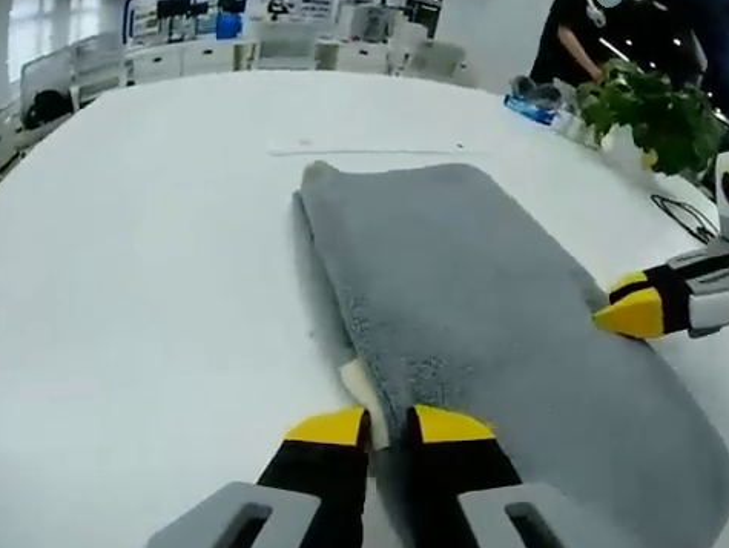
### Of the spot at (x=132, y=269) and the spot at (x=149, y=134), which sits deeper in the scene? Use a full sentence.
Between the spot at (x=132, y=269) and the spot at (x=149, y=134), the greater distance from the camera belongs to the spot at (x=149, y=134).

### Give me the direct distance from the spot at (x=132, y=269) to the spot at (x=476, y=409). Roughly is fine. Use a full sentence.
The distance of the spot at (x=132, y=269) from the spot at (x=476, y=409) is about 209 mm.

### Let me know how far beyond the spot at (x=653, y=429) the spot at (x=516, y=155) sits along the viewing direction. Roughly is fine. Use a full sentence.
Relative to the camera, the spot at (x=516, y=155) is deeper than the spot at (x=653, y=429) by 328 mm.

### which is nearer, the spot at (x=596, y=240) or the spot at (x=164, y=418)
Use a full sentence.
Of the spot at (x=596, y=240) and the spot at (x=164, y=418), the shallower in depth is the spot at (x=164, y=418).

